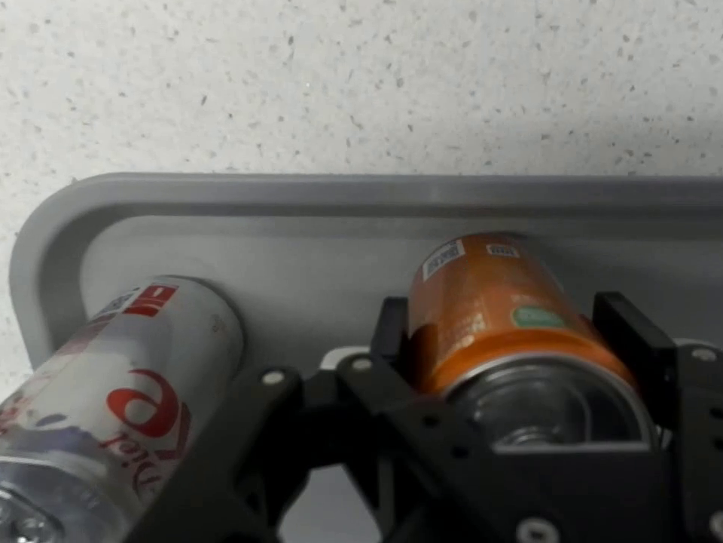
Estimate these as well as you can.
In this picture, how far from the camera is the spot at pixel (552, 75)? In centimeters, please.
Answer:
Looks like 19.4 centimeters.
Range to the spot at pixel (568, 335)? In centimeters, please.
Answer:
It's roughly 12.3 centimeters from the lens.
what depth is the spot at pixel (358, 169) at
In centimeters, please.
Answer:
The camera is 21.5 centimeters from the spot at pixel (358, 169).
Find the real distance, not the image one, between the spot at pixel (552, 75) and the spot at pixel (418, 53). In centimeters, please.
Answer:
4.9 centimeters or so.
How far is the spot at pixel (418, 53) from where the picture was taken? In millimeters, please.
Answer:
195 millimeters, roughly.
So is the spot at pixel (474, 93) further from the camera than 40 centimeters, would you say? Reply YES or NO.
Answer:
NO
